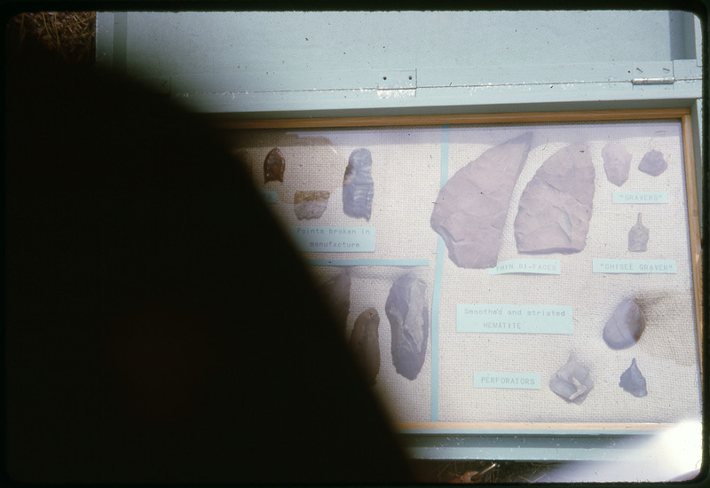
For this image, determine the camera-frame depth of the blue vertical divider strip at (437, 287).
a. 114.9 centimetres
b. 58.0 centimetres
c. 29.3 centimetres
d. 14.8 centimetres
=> c
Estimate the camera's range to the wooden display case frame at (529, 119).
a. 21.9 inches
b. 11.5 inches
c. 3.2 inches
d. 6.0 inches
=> b
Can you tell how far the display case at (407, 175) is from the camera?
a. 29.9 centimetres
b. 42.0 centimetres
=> a
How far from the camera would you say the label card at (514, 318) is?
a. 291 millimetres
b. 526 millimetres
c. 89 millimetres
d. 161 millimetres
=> a
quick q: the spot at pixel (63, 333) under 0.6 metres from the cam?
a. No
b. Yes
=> b
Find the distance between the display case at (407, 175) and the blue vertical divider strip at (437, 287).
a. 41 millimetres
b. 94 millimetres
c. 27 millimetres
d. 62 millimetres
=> d
